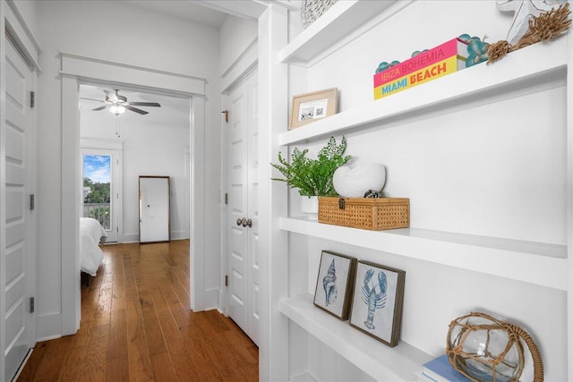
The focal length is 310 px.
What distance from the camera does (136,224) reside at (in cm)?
668

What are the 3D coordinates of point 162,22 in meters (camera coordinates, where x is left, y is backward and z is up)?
(1.12, -2.75, 1.52)

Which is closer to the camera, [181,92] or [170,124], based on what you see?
[181,92]

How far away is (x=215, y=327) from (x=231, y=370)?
636mm

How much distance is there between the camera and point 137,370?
194 cm

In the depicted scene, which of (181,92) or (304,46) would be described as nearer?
(304,46)

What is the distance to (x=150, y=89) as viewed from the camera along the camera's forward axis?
9.00 feet

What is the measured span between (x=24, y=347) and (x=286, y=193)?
213 cm

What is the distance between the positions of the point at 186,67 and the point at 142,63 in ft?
1.21

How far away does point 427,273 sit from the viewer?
3.21 ft

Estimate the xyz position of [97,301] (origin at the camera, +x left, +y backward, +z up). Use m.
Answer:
(1.94, -3.13, -1.13)

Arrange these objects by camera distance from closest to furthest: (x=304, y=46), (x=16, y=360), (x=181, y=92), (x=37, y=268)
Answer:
(x=304, y=46) → (x=16, y=360) → (x=37, y=268) → (x=181, y=92)

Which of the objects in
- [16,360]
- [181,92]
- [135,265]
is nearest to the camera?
[16,360]

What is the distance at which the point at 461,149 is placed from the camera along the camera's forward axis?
34.7 inches

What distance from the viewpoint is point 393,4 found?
1076 mm

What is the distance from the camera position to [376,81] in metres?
0.98

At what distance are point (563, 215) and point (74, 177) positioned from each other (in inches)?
114

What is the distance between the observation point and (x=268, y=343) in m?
1.46

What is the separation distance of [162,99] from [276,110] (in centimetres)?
448

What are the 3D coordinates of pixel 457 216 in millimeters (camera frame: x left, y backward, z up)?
(-499, -890, -73)

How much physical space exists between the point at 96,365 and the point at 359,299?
1.88m

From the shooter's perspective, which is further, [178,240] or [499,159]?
[178,240]

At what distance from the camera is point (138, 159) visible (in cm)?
668
